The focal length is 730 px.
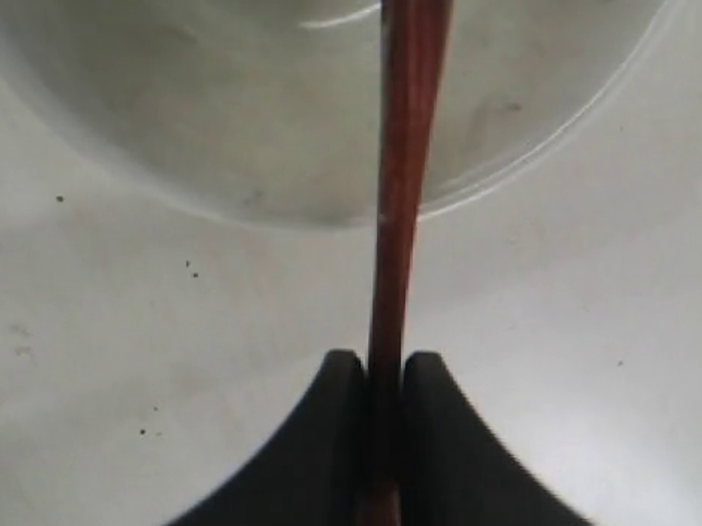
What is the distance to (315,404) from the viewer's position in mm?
97

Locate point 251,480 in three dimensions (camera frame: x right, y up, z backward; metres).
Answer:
(-0.010, -0.023, -0.079)

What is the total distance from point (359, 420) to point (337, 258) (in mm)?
126

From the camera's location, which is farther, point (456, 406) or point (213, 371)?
point (213, 371)

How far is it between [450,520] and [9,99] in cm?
14.5

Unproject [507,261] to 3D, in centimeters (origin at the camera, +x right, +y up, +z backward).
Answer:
(5.0, 0.1, -23.5)

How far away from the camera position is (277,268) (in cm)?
21.4

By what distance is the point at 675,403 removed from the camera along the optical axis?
304 mm

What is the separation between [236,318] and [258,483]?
0.144m

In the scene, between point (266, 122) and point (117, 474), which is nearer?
point (266, 122)

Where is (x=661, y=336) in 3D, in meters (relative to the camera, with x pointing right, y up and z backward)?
(0.116, -0.027, -0.276)

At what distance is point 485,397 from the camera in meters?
0.268

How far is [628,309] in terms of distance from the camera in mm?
262

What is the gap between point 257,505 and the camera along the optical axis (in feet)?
0.240

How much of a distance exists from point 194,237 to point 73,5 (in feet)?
0.232

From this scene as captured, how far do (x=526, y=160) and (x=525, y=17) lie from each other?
0.032m

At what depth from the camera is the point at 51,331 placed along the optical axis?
20.6 centimetres

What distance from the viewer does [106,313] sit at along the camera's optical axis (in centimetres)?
20.8

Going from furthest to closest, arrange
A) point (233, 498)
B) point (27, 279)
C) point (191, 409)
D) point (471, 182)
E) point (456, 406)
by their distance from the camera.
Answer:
point (191, 409), point (27, 279), point (471, 182), point (456, 406), point (233, 498)

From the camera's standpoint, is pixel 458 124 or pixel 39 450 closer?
pixel 458 124

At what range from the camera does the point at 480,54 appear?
0.535 feet

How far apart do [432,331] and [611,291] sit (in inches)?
2.58

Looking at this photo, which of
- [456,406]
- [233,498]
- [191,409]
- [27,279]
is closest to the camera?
[233,498]
